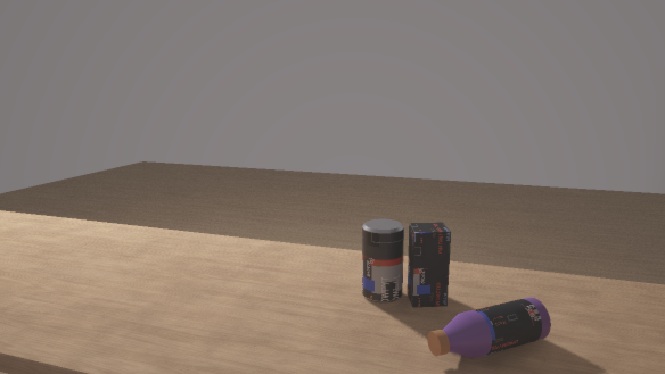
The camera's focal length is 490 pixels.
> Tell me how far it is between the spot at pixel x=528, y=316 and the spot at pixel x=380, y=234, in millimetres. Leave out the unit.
238
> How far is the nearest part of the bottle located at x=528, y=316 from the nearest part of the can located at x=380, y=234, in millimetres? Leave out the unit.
144
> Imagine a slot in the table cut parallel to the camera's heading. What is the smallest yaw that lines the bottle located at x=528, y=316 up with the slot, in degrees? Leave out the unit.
69
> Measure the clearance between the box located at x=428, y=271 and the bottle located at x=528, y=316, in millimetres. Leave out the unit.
97
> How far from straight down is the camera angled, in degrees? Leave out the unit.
77
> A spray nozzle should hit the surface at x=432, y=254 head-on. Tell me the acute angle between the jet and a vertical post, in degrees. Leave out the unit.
90
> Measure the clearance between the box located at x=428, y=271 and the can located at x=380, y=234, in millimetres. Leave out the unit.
8
